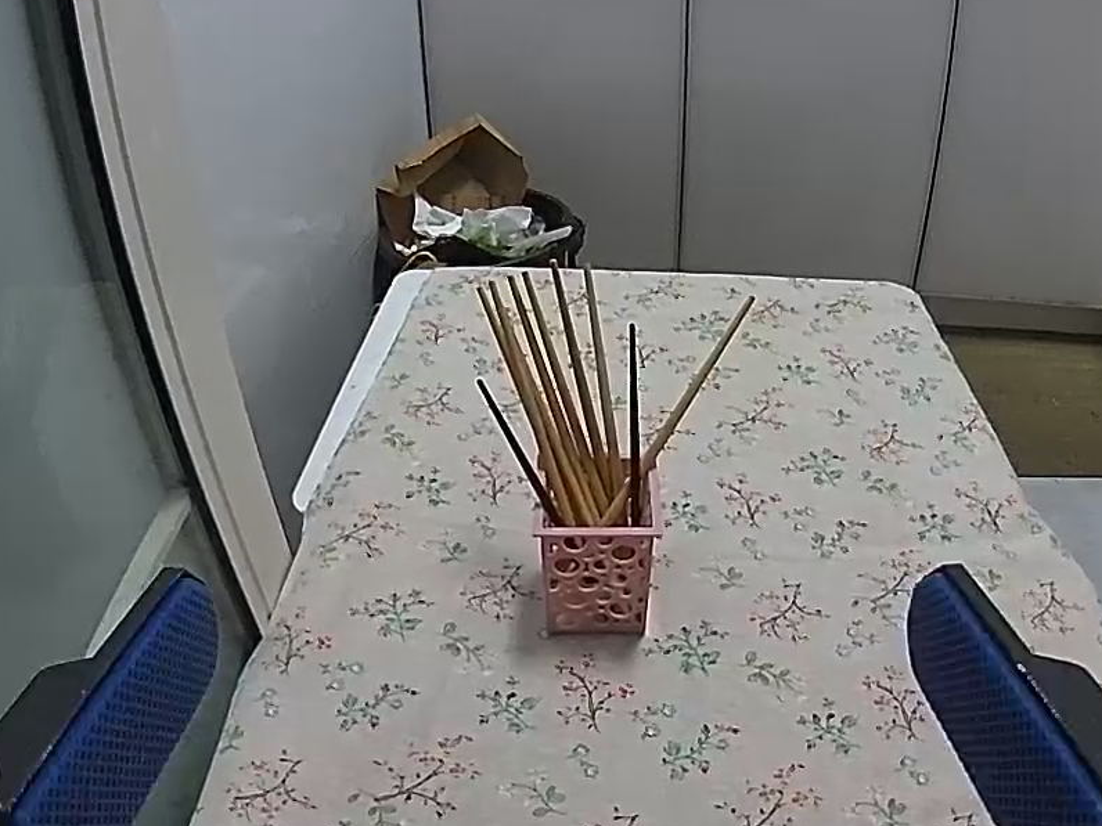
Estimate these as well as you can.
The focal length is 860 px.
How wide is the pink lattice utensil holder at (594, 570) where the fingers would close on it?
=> 67 mm
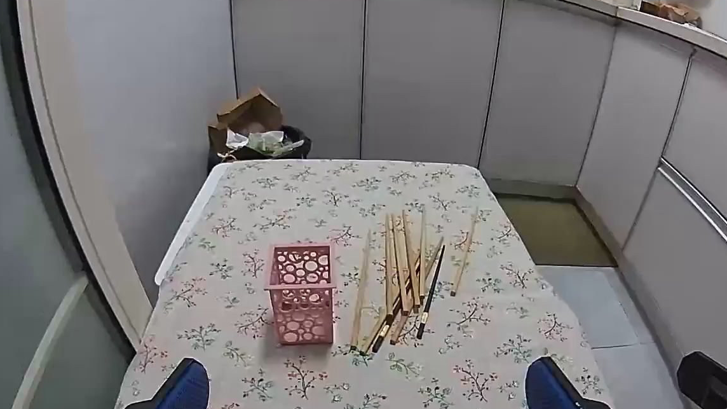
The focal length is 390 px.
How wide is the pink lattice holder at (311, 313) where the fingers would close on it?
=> 69 mm
